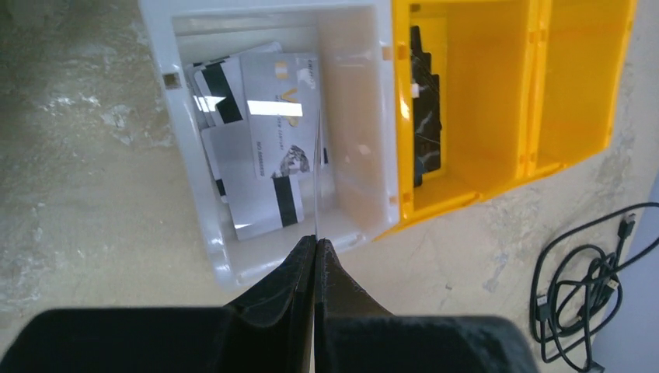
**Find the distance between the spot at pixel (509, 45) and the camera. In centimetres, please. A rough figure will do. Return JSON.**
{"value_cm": 24}

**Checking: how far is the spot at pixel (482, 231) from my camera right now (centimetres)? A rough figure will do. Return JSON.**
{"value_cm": 39}

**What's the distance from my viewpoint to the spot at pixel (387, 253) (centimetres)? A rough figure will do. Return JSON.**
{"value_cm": 34}

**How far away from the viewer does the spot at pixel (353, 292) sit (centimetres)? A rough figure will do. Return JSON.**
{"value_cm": 9}

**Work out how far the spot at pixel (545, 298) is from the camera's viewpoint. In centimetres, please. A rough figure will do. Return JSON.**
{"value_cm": 49}

